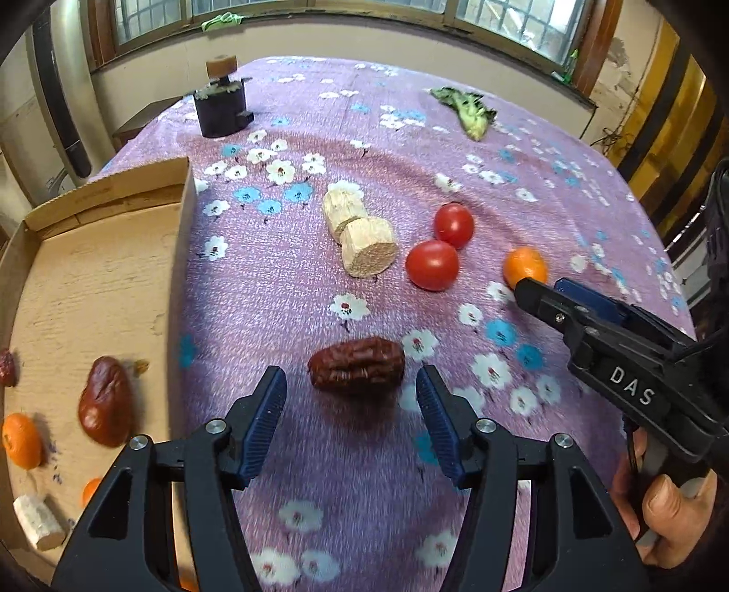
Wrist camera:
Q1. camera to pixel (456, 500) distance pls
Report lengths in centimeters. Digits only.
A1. 10.6

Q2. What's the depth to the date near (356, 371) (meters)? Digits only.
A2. 0.119

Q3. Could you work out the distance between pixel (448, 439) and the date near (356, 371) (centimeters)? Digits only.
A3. 5.4

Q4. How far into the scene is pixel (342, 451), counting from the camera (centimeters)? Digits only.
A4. 11.7

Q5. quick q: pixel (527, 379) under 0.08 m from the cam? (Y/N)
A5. N.

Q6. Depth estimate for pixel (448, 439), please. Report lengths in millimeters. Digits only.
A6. 75

